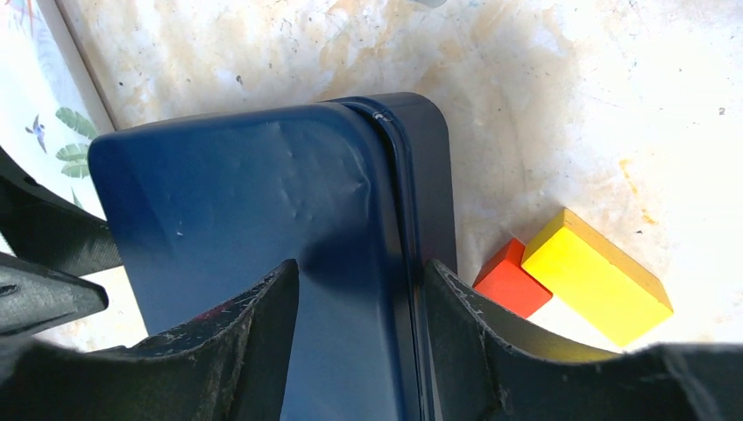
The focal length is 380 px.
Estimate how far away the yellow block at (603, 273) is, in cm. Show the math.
True size ≈ 3.1 cm
Opposite edges: (574, 309), (621, 251)
Size in the image = sqrt((621 - 574)^2 + (309 - 251)^2) = 75 px
Depth = focal length * true size / size in the image = 380 * 3.1 / 75 = 15.7 cm
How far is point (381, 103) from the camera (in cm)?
14.6
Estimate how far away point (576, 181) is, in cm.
16.2
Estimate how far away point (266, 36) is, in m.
0.209
